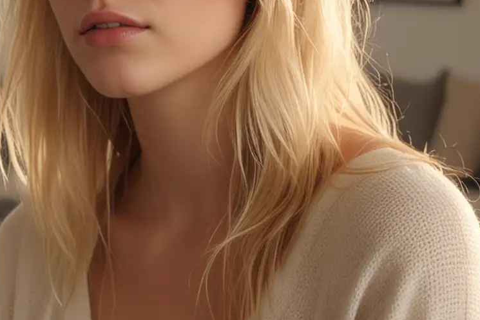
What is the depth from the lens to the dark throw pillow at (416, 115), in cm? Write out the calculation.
Edges: (419, 81), (420, 151)
Actual size parallel to the image plane ≈ 28.2 cm
Apparent size = √((420 - 419)² + (151 - 81)²) = 70 px
Focal length ≈ 1520 px
Depth = focal length × actual size / apparent size = 1520 × 28.2 / 70 = 612.3 cm
